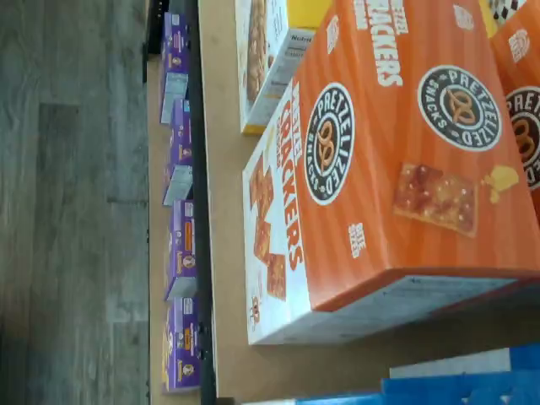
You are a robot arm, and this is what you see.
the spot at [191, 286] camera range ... 88.9 centimeters
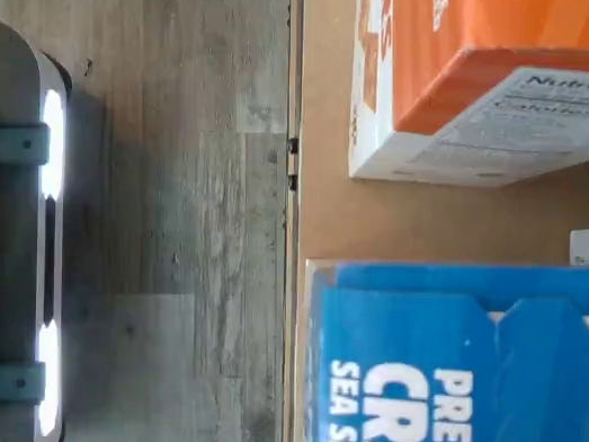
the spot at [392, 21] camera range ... 19.6 centimeters
